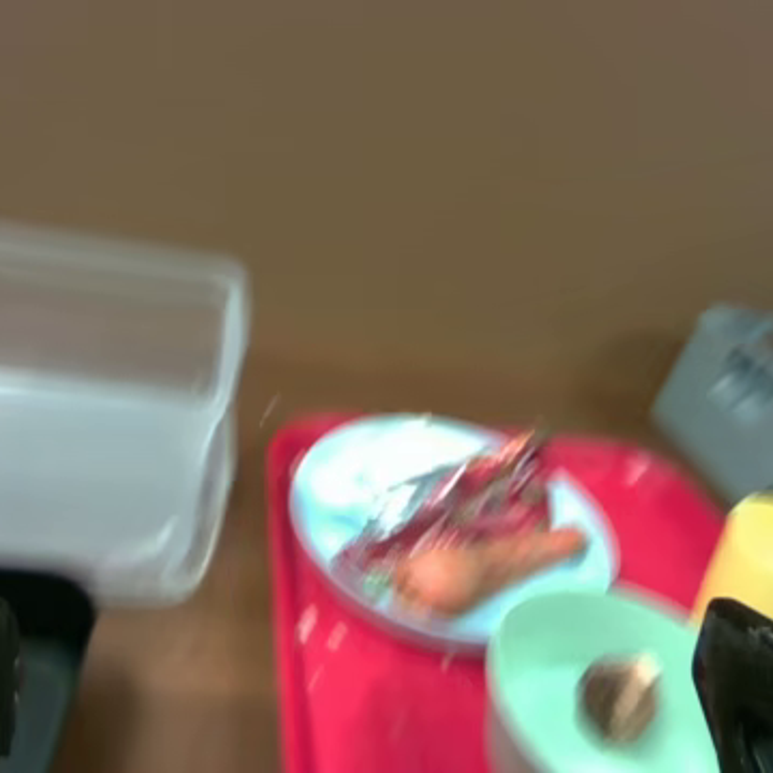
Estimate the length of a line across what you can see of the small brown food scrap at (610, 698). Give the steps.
True span ≈ 3.1 cm
Edge pixels: (580, 698), (655, 698)
Span in the image = 655 - 580 = 75 px
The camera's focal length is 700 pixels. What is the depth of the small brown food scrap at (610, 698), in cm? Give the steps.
Depth = focal length * true span / span in the image = 700 * 3.1 / 75 = 28.9 cm
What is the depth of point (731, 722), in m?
0.09
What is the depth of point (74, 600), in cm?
27.5
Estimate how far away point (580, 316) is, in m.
0.66
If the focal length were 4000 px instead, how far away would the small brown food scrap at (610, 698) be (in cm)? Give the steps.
Depth = focal length * true span / span in the image = 4000 * 3.1 / 75 = 165.3 cm
